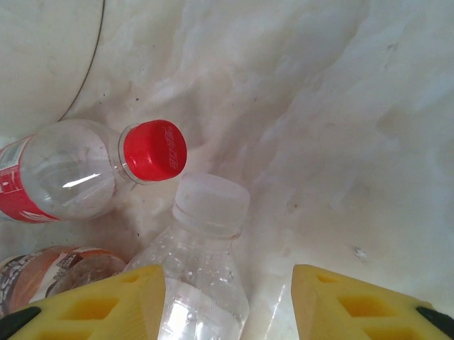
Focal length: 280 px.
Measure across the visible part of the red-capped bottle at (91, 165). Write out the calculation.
Actual size ≈ 6.0 cm
Opposite edges: (89, 121), (95, 216)
Apparent size = √((95 − 89)² + (216 − 121)²) = 95 px
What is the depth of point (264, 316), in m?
0.14
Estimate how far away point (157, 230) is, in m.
0.18
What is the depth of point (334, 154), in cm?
12.8
